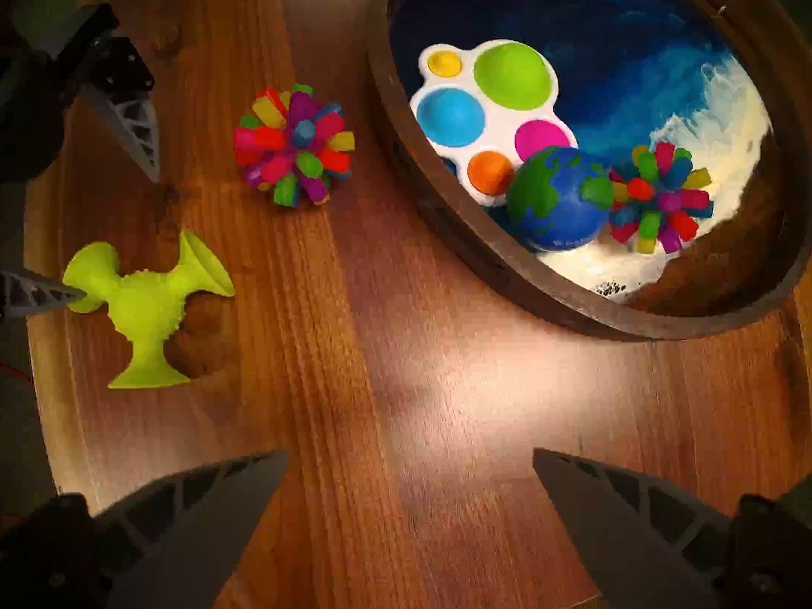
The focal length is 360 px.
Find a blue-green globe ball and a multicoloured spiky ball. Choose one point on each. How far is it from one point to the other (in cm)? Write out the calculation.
Blue-green globe ball: at (552, 219), depth ≈ 20.1 cm
Multicoloured spiky ball: at (658, 196), depth ≈ 20.4 cm
Offset across the image ≈ 7.5 cm
Depth offset = 20.4 − 20.1 = 0.3 cm
Straight-line distance = √(offset across the image² + depth offset²) = √(7.5² + 0.3²) = 7.5 cm
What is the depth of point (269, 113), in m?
0.190
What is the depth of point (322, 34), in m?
0.255
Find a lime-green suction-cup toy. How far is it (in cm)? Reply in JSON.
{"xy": [146, 302], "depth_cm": 20.4}
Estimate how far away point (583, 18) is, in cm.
26.0
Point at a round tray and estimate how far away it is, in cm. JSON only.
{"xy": [741, 268], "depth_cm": 26.6}
